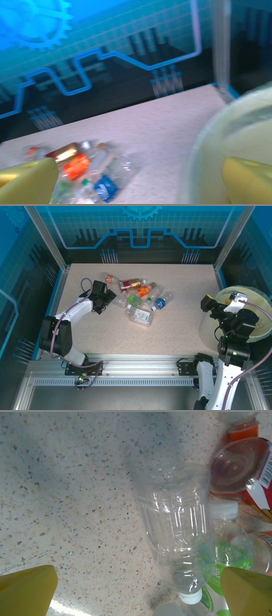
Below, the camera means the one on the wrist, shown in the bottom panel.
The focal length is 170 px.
Q1. Is the distance from the camera to the speckled beige table at pixel (x=64, y=497) greater than the distance to the green-labelled bottle at pixel (x=225, y=558)?
A1. no

Q2. What's the camera's distance to the glossy red-labelled bottle at pixel (x=251, y=471)?
A2. 0.167 meters

Q3. For this image, determine the depth of the spot at pixel (x=125, y=500).
A3. 0.175 meters

Q4. Give me the direct distance from the green-labelled bottle at pixel (x=225, y=558) to the glossy red-labelled bottle at pixel (x=251, y=471).
A4. 0.096 meters

Q5. what depth is the spot at pixel (x=132, y=439) at
A5. 0.168 meters

Q6. Between the spot at pixel (x=0, y=492) and the speckled beige table at pixel (x=64, y=497), what's the distance?
A6. 0.046 meters

Q7. Distance between the spot at pixel (x=133, y=499) and the spot at pixel (x=125, y=500) please
A7. 0.009 meters

Q8. So which is further, the spot at pixel (x=235, y=577) or the spot at pixel (x=166, y=434)?
A8. the spot at pixel (x=166, y=434)

